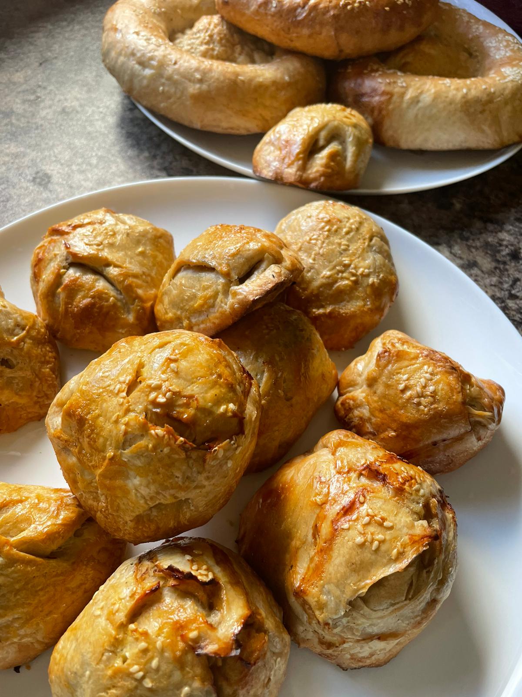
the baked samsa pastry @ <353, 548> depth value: 295 mm
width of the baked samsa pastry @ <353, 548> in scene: 78 mm
